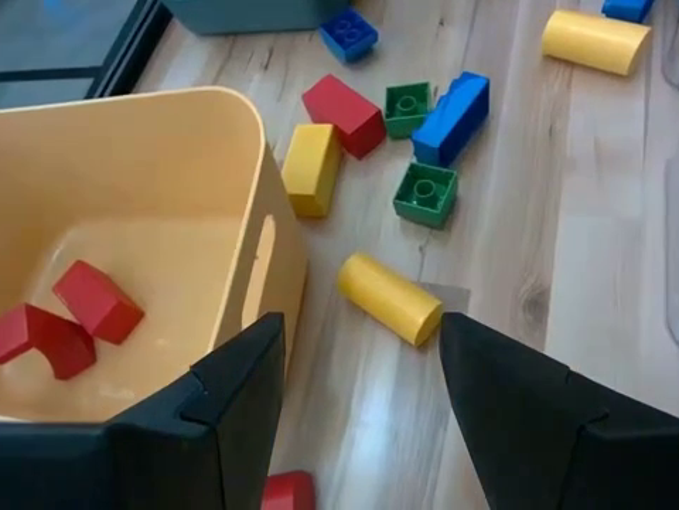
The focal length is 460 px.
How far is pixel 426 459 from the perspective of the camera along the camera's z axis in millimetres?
252

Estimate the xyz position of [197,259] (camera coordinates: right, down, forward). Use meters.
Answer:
(-0.109, 0.004, 0.345)

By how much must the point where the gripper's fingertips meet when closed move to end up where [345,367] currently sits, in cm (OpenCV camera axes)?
(-0.2, 5.0, 17.6)

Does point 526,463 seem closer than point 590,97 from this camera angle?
Yes

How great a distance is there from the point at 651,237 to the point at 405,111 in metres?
0.174

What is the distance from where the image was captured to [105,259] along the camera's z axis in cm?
36.8

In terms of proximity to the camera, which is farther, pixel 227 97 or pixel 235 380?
pixel 227 97

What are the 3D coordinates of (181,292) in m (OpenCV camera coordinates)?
(-0.118, 0.028, 0.336)

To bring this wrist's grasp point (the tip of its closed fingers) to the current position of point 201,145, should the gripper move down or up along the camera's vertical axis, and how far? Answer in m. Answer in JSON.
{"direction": "up", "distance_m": 0.088}

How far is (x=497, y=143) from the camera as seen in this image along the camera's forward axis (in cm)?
32.7

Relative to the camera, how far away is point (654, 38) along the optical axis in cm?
33.0

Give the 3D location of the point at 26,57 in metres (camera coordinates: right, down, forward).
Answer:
(-1.734, -1.092, 2.441)

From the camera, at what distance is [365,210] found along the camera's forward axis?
0.332 m

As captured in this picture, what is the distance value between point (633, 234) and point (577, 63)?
14.1cm

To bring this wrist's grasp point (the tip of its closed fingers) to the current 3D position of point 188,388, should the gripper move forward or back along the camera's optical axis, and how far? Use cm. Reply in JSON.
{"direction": "back", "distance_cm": 4.1}

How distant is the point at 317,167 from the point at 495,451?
10.30 inches

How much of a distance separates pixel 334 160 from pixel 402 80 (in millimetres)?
98

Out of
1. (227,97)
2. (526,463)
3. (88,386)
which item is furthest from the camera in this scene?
(88,386)

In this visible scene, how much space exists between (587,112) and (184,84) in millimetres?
357

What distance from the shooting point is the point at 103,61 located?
7.224ft

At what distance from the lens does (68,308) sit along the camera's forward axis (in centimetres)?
32.0

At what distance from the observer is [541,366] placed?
0.079 metres

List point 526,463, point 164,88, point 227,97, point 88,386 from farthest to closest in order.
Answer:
point 164,88, point 88,386, point 227,97, point 526,463

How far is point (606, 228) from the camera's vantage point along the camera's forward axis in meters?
0.282

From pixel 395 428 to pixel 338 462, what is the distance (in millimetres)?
38

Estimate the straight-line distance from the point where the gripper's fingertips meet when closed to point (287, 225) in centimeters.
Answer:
15.9
